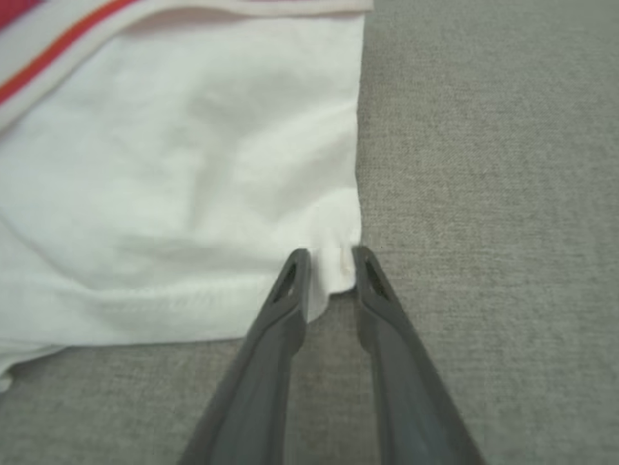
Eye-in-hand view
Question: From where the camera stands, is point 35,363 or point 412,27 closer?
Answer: Point 35,363.

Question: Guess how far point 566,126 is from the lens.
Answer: 127mm.

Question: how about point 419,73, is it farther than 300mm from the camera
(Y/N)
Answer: N.

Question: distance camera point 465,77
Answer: 146mm.

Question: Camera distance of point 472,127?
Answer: 129mm.

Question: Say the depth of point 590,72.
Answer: 145mm.

